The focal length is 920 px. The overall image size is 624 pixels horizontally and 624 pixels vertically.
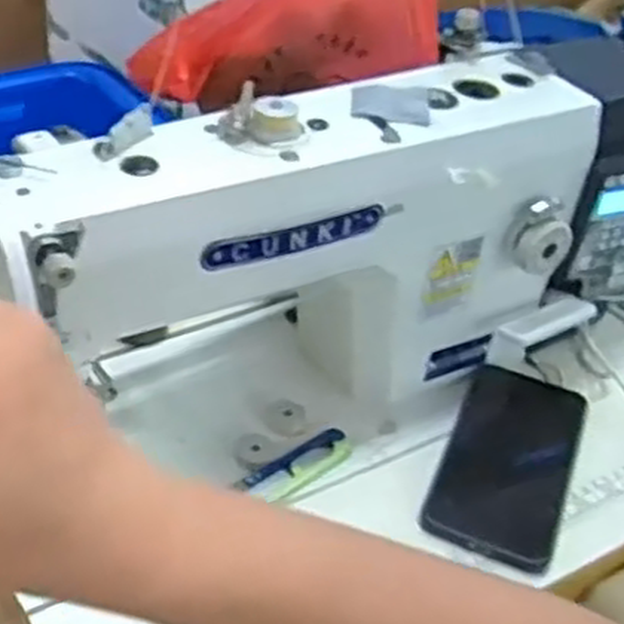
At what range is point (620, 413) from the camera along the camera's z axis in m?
0.670

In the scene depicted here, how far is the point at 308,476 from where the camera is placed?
611 mm

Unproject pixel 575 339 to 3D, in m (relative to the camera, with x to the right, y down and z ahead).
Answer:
(0.197, 0.019, 0.731)

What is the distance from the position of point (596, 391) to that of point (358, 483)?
22.6 centimetres

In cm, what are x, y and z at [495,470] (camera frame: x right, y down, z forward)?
(14.0, 12.2, 74.7)

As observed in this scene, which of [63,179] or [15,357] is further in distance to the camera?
[63,179]

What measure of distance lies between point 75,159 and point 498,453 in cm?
42.7

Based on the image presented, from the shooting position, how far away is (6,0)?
93.22 inches

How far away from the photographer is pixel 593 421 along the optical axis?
0.679 m

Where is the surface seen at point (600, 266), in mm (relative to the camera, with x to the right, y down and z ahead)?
(205, -34, 691)

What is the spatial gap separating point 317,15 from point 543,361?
1.286 ft

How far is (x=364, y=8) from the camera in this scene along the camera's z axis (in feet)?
2.888

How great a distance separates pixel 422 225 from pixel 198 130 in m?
0.154

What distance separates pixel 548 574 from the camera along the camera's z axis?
585 mm

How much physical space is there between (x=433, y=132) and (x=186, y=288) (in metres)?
0.201

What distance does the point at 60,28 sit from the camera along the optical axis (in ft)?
4.865

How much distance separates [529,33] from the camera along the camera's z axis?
4.301 feet

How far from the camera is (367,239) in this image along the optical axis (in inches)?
21.86

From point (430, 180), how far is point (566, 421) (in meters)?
0.255
